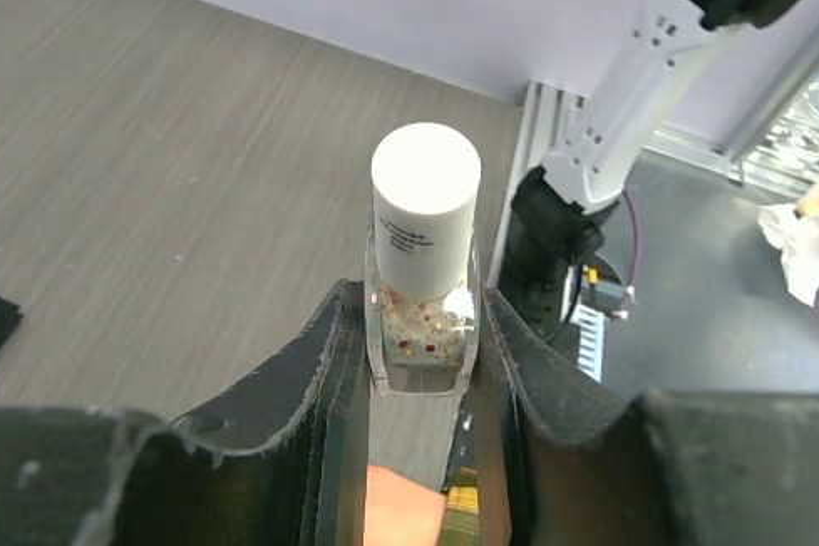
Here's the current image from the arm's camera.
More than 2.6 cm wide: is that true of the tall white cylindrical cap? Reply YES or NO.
NO
